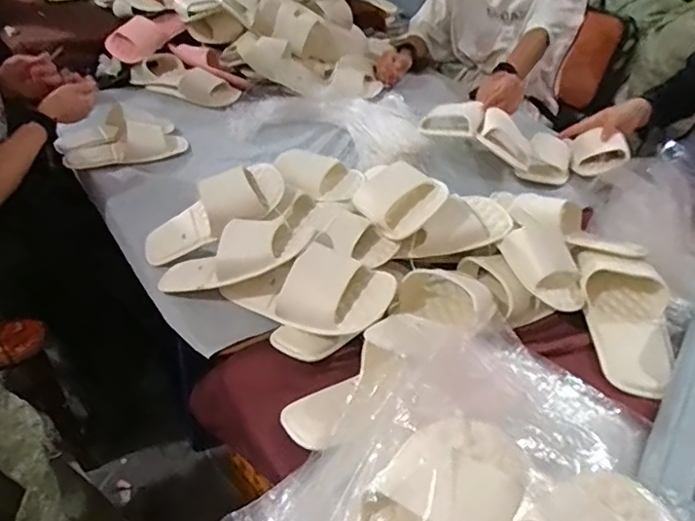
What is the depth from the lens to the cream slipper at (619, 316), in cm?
76.3
